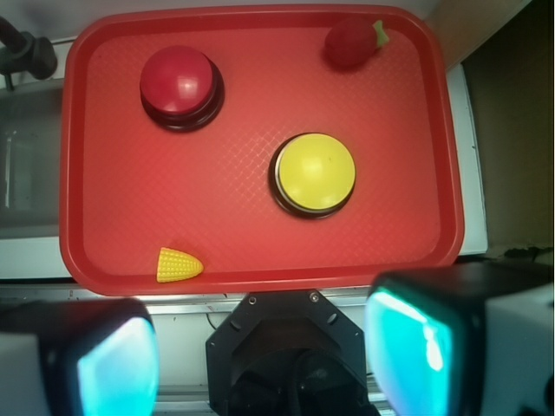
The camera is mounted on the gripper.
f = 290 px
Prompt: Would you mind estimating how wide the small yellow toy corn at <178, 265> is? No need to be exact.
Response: around 3 cm

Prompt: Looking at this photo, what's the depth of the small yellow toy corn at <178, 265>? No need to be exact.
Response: around 27 cm

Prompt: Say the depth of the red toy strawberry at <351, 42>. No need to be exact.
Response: around 29 cm

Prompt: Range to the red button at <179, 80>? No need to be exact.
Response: around 27 cm

